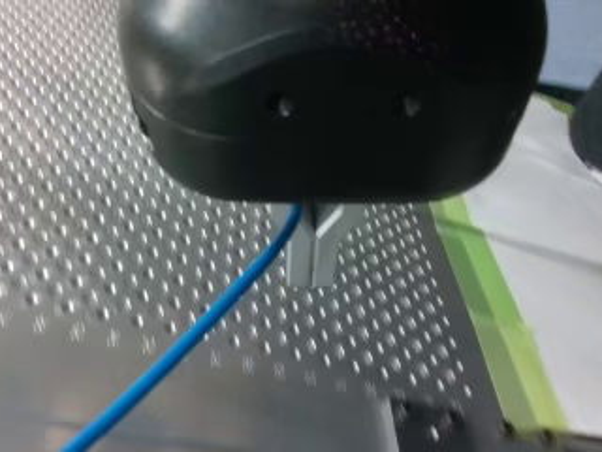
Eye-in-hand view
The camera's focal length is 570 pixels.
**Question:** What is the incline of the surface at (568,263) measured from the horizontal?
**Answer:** 2 degrees

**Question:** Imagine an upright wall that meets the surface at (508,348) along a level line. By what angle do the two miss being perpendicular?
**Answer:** 0 degrees

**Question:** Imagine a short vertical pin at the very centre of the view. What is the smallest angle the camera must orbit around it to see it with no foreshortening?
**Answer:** 36 degrees

